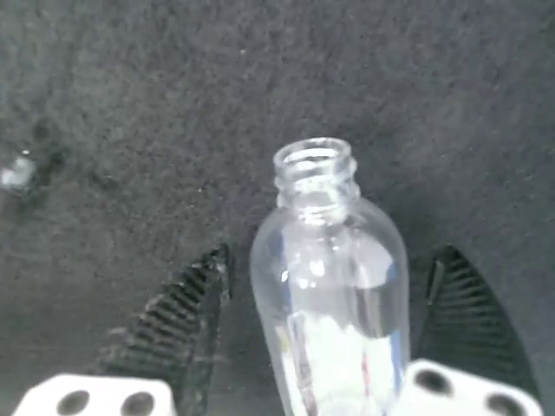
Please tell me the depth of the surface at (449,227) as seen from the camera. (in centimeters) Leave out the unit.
12.6

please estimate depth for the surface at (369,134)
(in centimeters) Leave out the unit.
11.2

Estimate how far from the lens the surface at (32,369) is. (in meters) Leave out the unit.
0.151

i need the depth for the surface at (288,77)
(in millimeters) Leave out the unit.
105

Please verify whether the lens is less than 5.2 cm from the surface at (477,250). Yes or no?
no

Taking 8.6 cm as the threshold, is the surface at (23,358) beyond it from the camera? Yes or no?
yes

